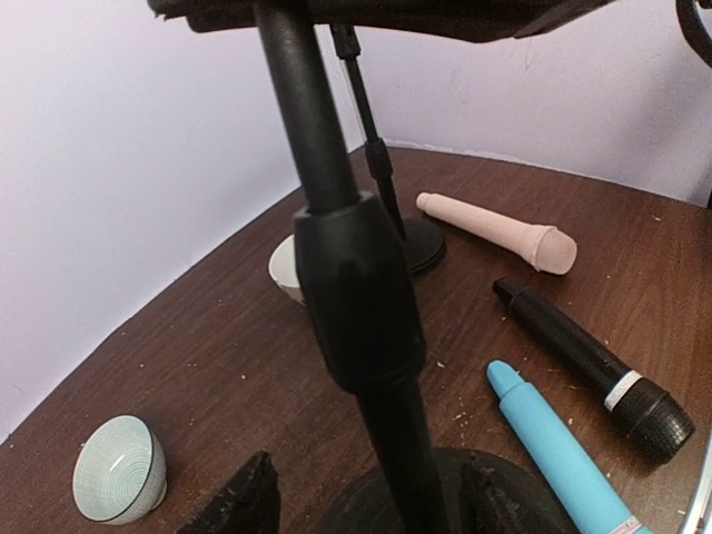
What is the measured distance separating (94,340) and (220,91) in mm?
479

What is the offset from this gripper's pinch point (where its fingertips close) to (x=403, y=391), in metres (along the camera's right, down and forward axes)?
(0.007, -0.028, -0.012)

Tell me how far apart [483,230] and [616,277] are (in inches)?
6.47

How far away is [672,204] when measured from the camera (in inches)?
15.56

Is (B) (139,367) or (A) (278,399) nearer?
(A) (278,399)

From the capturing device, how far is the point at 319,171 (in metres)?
0.066

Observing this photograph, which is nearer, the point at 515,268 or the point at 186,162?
the point at 515,268

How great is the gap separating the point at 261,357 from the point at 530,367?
0.274 meters

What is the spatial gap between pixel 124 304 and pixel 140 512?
40.7 centimetres

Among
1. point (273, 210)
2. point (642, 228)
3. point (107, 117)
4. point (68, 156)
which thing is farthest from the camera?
point (273, 210)

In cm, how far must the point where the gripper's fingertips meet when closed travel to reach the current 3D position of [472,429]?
21.0

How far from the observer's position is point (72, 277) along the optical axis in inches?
18.41

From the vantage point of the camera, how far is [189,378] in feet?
1.302

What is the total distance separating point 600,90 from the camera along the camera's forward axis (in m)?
0.441

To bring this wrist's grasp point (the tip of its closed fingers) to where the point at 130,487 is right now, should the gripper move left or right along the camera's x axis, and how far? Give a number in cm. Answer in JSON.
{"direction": "left", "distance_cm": 22.9}

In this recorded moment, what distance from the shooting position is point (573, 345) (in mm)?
271

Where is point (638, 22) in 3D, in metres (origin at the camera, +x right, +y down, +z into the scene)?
(0.371, -0.347, 0.334)

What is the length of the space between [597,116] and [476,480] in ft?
1.943

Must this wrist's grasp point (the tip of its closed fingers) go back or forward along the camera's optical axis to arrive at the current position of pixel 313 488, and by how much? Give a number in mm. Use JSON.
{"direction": "forward", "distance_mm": 175}

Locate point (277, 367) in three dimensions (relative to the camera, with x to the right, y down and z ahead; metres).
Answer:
(-0.092, 0.094, 0.377)

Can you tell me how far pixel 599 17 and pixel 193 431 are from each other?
732mm

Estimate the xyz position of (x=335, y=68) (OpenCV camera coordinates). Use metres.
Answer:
(-0.064, -0.443, 0.708)

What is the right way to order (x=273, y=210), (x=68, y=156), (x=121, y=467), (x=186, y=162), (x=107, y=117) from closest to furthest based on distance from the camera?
(x=121, y=467)
(x=68, y=156)
(x=107, y=117)
(x=186, y=162)
(x=273, y=210)

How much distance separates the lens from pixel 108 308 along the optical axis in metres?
0.522

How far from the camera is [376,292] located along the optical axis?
7.0cm

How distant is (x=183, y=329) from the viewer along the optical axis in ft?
1.539

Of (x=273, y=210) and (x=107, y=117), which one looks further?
(x=273, y=210)
